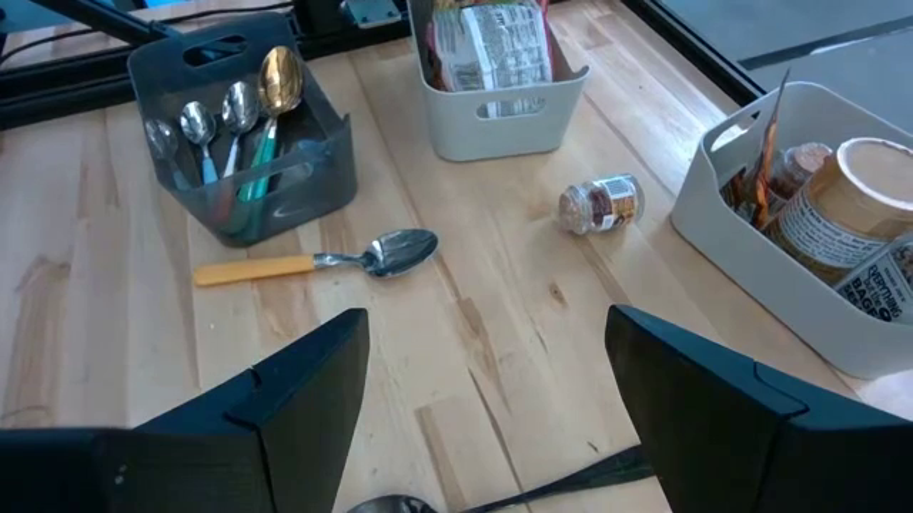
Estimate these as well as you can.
end effector to the small jar located at (601, 204) axial: 24.8cm
forward distance from fingertips along the approach axis to the yellowish handle located at (246, 270): 23.4cm
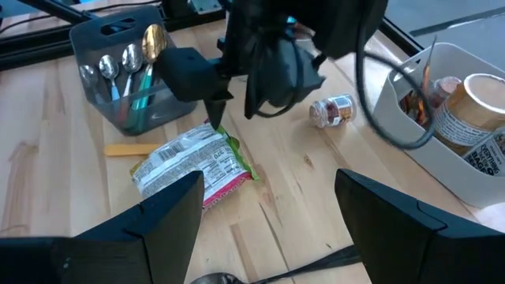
end effector to the small jar located at (332, 111) axial: 24.8cm
forward distance from fingertips along the approach axis to the food packet located at (202, 150): 18.4cm
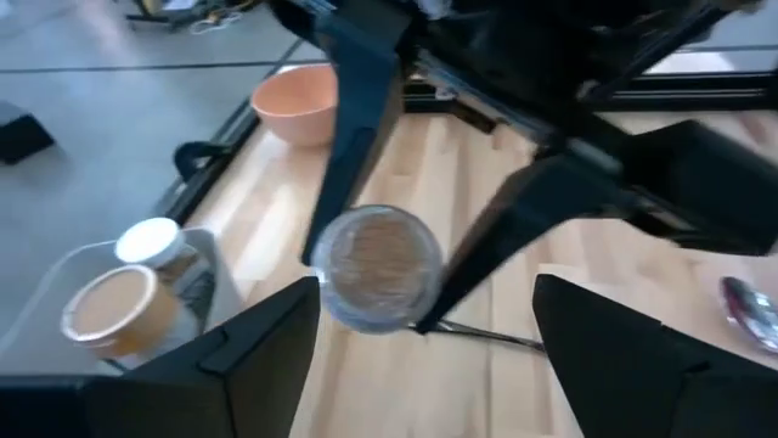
end effector to the white-lidded jar located at (128, 320) axial: 10.9cm
forward distance from fingertips along the approach axis to the small barcoded jar located at (377, 251): 1.0cm
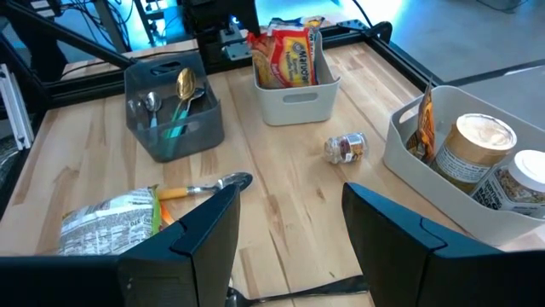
end effector to the packet located at (419, 145) axial: 26.4cm
